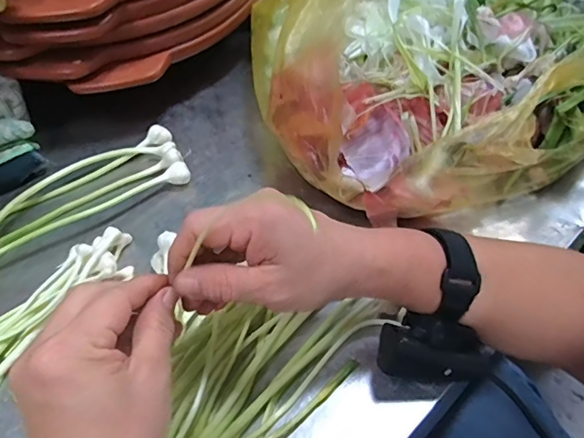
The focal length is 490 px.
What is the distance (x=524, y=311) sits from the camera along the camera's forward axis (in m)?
0.316

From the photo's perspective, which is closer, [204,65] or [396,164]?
[396,164]

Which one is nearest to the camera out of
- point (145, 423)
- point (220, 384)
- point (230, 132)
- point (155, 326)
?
point (145, 423)

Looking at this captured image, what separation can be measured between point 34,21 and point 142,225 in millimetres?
217

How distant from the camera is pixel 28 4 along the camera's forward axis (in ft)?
1.518

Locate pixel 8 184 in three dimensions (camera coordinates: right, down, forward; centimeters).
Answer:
(-28.6, -3.6, 50.7)

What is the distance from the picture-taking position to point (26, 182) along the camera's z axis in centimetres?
52.0

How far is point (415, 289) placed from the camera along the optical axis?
30.9 cm

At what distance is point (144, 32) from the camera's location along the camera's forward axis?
510mm

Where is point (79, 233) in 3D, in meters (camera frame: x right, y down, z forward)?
(-0.197, 0.013, 0.466)

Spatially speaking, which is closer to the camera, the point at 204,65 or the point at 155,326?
the point at 155,326

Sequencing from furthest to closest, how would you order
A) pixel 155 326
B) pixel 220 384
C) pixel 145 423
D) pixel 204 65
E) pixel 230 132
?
pixel 204 65, pixel 230 132, pixel 220 384, pixel 155 326, pixel 145 423

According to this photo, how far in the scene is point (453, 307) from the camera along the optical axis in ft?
1.040

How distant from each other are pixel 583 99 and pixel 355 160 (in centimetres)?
21.8

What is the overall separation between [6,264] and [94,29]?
9.30 inches

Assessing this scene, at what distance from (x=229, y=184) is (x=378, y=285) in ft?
0.814

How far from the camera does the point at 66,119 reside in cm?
58.1

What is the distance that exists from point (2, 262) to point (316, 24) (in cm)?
35.4

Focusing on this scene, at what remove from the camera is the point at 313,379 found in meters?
0.362

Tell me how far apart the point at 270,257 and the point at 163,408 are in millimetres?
94

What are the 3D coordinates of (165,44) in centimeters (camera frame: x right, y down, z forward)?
(-13.7, -19.0, 53.2)

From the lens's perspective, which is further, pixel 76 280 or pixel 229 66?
pixel 229 66

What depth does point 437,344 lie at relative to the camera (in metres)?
0.318
